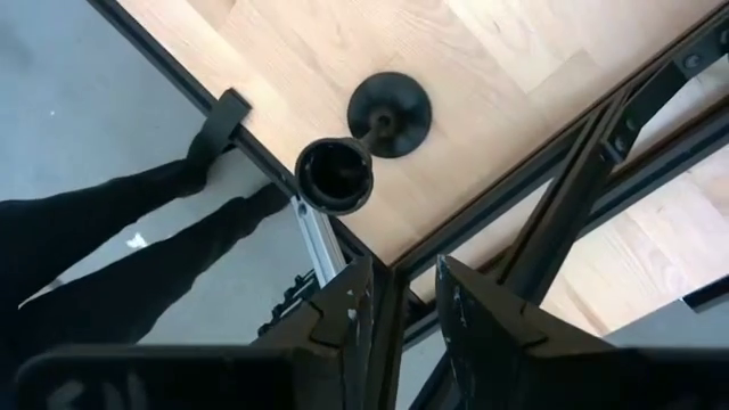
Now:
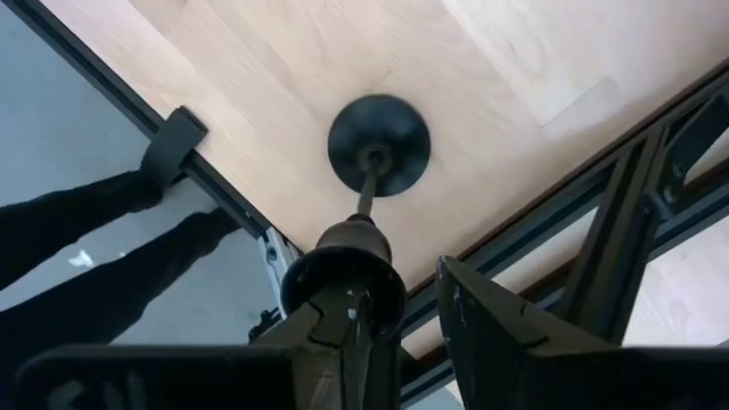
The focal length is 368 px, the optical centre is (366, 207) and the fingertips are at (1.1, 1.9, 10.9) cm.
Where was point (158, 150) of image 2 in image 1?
[212, 125]
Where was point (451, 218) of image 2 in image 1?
[452, 177]
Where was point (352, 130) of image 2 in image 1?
[367, 101]
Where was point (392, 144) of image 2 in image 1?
[397, 111]
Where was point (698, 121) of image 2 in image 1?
[652, 83]
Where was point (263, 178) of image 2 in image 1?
[295, 145]
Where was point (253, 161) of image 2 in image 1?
[287, 131]
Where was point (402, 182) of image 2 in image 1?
[407, 144]
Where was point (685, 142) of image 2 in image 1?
[640, 102]
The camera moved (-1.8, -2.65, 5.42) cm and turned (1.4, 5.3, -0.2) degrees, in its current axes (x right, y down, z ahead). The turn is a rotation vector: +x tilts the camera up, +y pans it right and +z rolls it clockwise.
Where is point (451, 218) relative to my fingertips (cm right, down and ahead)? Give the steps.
Match in image 1: (452, 177)
Lens distortion: small
Without the rotation = (452, 177) rotated by (-1.4, -5.3, 0.2) degrees = (417, 187)
Disparity in x = 417 - 451 = -34 px
Pixels from centre = 417 - 366 = 51 px
Depth = (focal length × move right - pixels from centre × move ahead) / disparity = (368 × (-1.8) - 51 × 5.42) / (-34) = (-662.4 - 276.42) / (-34) = -938.82 / (-34) = 27.6 cm
Right of the camera = (x - centre x) × depth / focal length = (451 - 366) × 27.6 / 368 = 6.4 cm
Down from the camera = (y - centre y) × depth / focal length = (218 - 207) × 27.6 / 368 = 0.8 cm
Offset = (right, down, depth) - fingertips = (6.4, 0.8, 27.6) - (1.1, 1.9, 10.9) = (5.3, -1.1, 16.7) cm
Would closing now pinch that exact spot? no
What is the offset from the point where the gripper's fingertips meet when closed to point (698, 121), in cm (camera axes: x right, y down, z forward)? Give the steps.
Match in image 1: (652, 83)
Lens distortion: small
Without the rotation = (652, 83) rotated by (-1.4, -5.3, 0.2) degrees = (599, 101)
Disparity in x = 599 - 698 = -99 px
Pixels from centre = 599 - 366 = 233 px
Depth = (focal length × move right - pixels from centre × move ahead) / disparity = (368 × (-1.8) - 233 × 5.42) / (-99) = (-662.4 - 1262.86) / (-99) = -1925.26 / (-99) = 19.4 cm
Right of the camera ≈ 17.8 cm
Down from the camera ≈ -4.6 cm
Offset = (right, down, depth) - fingertips = (17.8, -4.6, 19.4) - (1.1, 1.9, 10.9) = (16.7, -6.5, 8.5) cm
Would closing now pinch that exact spot? no
